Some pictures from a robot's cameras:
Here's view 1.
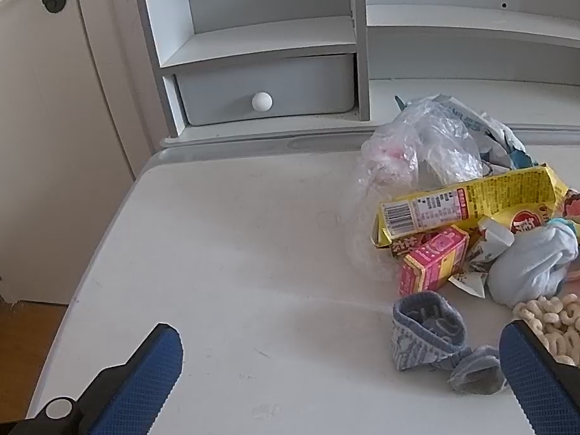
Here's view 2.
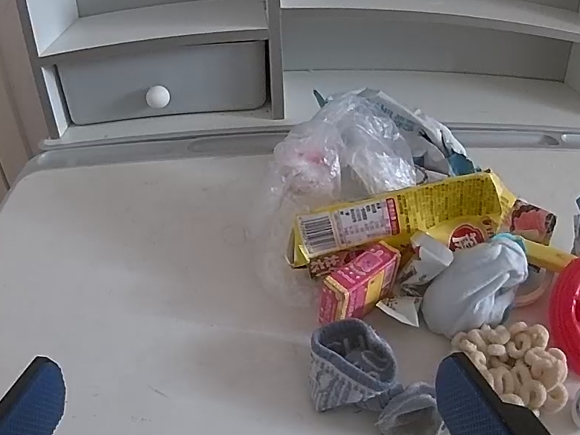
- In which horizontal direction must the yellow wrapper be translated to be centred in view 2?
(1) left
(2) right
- 1
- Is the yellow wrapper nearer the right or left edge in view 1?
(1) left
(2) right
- 2
